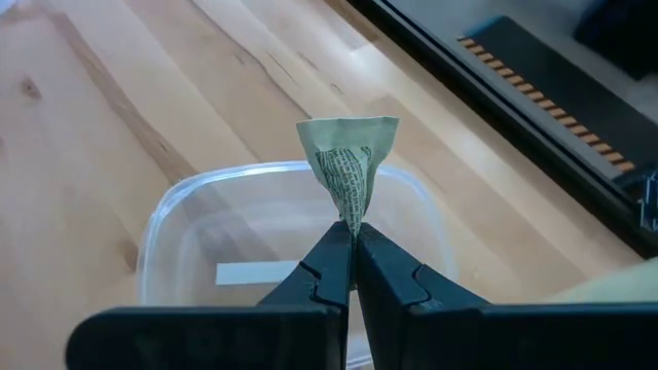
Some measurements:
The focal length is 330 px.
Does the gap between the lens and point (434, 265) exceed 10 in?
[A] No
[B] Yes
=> [A]
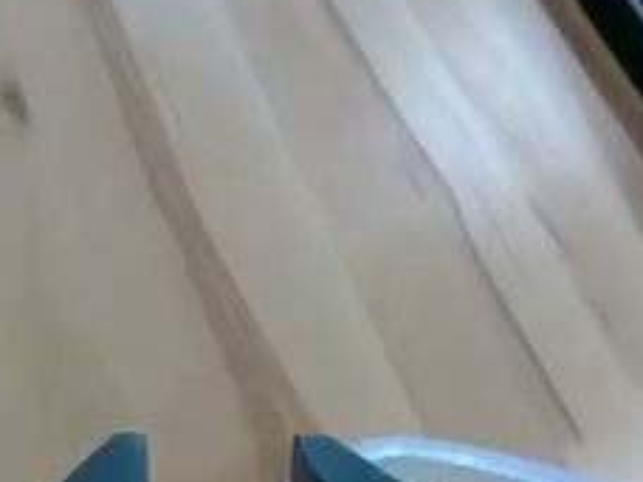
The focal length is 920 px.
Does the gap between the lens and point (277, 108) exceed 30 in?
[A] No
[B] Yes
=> [A]
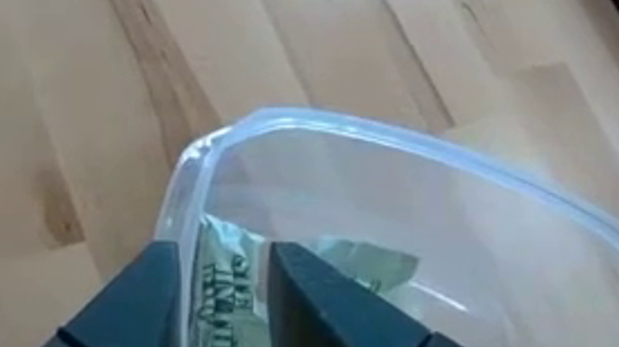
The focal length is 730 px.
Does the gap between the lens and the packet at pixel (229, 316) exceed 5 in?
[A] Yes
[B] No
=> [A]
